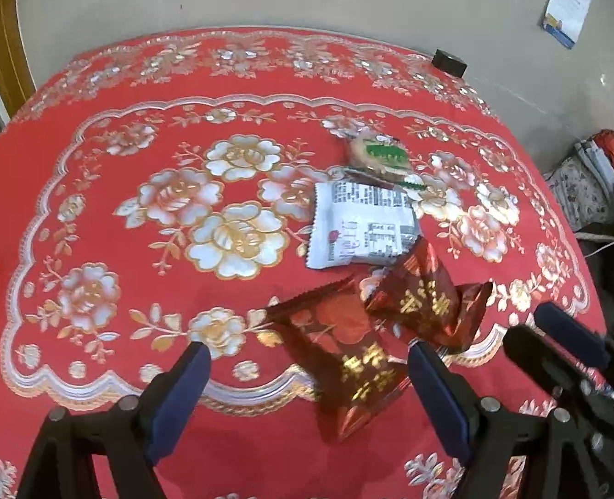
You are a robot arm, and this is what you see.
### how far between the white printed packet at [363, 227] and point [497, 300]
Answer in cm. Just the number.
12.6

### Give me the depth of the small black block at [449, 62]. Answer in cm. Just the number.
42.9

### Distance, the green-and-cream packet at [381, 154] to the red flowered tablecloth at [129, 319]? Answer in cm. Just the number.
20.5

### Which is farther from the spot the photo was taken from, point [484, 389] or the green-and-cream packet at [381, 154]?
green-and-cream packet at [381, 154]

